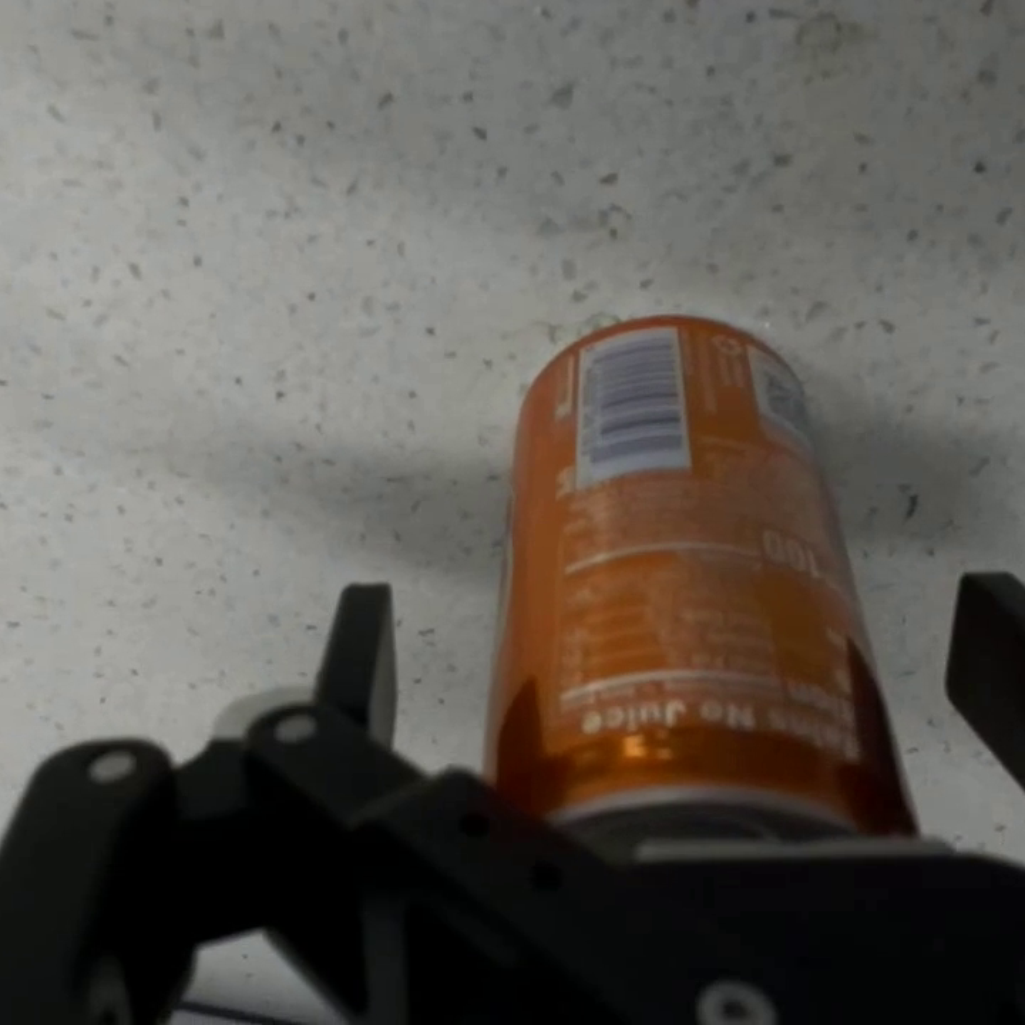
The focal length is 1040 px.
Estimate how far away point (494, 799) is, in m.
0.09
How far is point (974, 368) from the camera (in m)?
0.19
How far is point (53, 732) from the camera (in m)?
0.30
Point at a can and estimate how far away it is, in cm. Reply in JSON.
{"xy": [685, 723], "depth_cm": 12.6}
